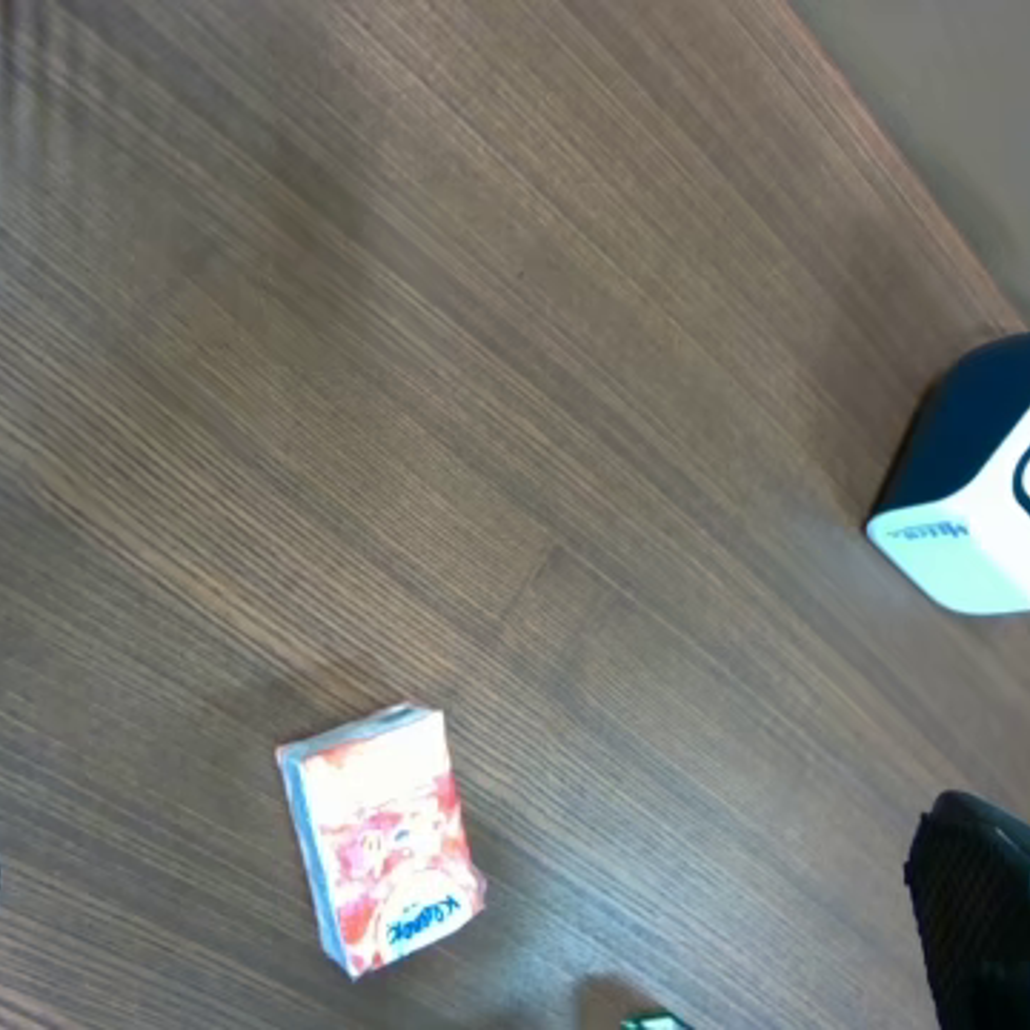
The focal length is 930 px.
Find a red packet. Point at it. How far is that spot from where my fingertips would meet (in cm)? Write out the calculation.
Where the fingertips would meet: pixel (448, 846), depth ≈ 9.5 cm
Red packet: pixel (370, 776), depth ≈ 29.3 cm
Ahead = object depth - fingertip depth = 29.3 - 9.5 = 19.8 cm
Right of the fingertips ≈ -2.7 cm
Down from the fingertips ≈ 4.8 cm
Distance = √(ahead² + right² + down²) = √(19.8² + (-2.7)² + 4.8²) = 20.6 cm
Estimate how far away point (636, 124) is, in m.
0.39
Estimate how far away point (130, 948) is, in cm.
28.7
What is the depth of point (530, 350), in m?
0.36
